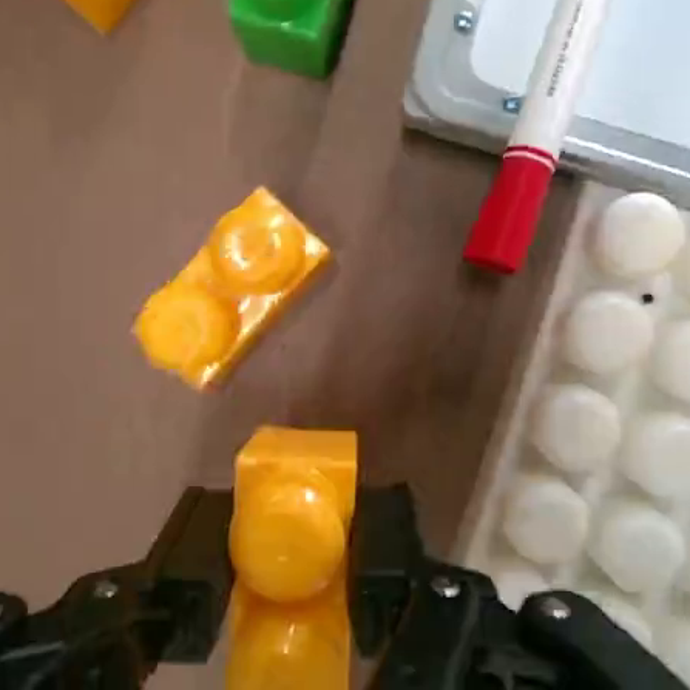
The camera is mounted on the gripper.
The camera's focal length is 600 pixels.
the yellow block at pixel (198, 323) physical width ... 1.2 in.
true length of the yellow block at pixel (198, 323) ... 2.3 in.
